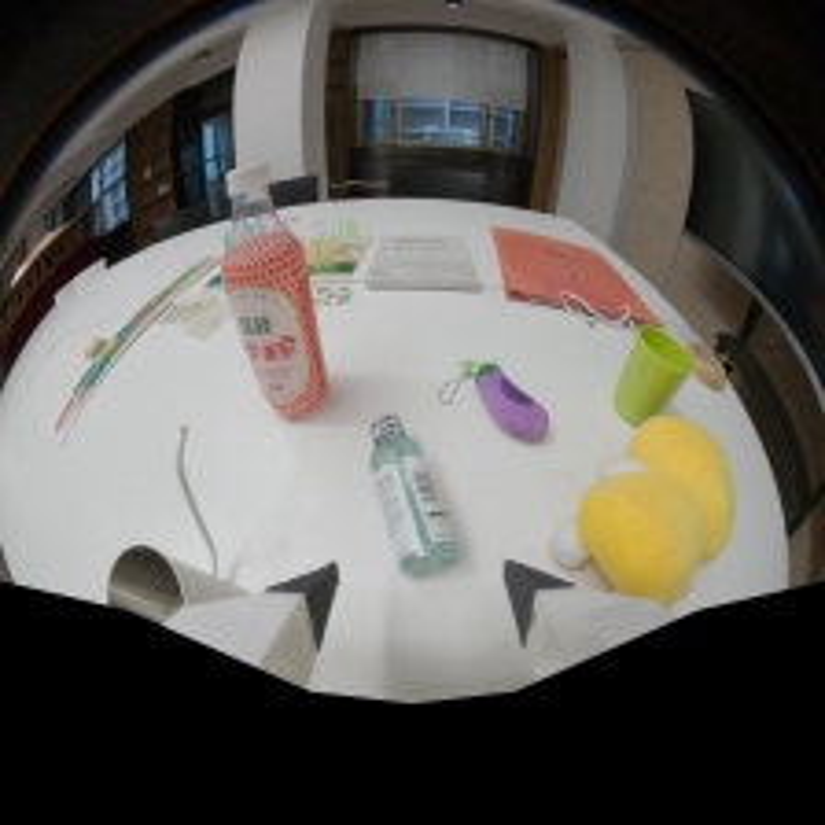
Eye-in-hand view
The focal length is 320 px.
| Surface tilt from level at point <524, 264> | 0 degrees |
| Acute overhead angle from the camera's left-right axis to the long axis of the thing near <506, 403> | 64 degrees |
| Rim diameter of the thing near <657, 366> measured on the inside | 6.5cm |
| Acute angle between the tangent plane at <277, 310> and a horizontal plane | 90 degrees |
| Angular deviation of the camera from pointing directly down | 41 degrees |
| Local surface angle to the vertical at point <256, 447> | 90 degrees |
